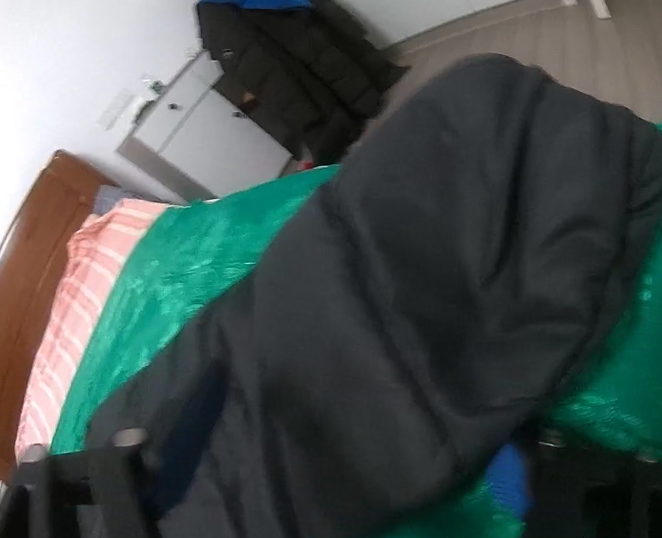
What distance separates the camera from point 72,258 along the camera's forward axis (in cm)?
143.0

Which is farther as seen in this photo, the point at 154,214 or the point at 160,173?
the point at 160,173

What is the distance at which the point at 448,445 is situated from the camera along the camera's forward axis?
0.092 m

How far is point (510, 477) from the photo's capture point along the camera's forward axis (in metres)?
0.072

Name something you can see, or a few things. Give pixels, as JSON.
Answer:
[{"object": "jacket", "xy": [392, 310]}]

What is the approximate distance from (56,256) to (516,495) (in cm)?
201.0

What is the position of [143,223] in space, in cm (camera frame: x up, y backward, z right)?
(17.2, -123.4, -71.4)

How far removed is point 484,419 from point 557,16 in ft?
5.697

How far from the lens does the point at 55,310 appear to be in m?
1.334

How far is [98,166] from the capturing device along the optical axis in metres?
1.682

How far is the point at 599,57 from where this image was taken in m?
0.792

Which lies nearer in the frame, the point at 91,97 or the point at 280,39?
the point at 280,39

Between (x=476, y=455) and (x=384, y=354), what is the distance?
0.141ft

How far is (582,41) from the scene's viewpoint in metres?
0.877

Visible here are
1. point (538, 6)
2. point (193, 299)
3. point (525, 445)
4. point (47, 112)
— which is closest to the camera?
point (525, 445)

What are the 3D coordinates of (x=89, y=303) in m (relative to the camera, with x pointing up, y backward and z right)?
(-0.143, -1.237, -0.992)

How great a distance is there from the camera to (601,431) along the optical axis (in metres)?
0.084
